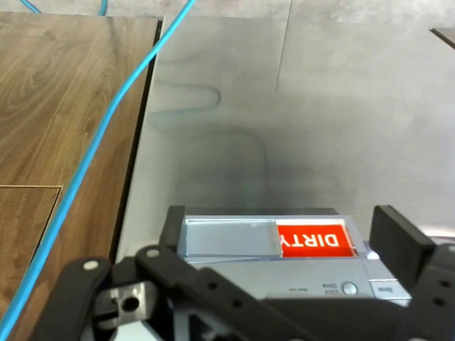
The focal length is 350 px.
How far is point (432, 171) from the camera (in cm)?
39.9
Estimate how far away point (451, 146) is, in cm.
43.8
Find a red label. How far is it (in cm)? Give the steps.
Location: (308, 240)
Endpoints: (280, 241), (348, 240)
Size in the image = sqrt((348 - 280)**2 + (241 - 240)**2) = 68 px
Physical size ~ 6.2 cm
Depth = focal length * physical size / size in the image = 350 * 6.2 / 68 = 31.9 cm
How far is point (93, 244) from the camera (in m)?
0.319
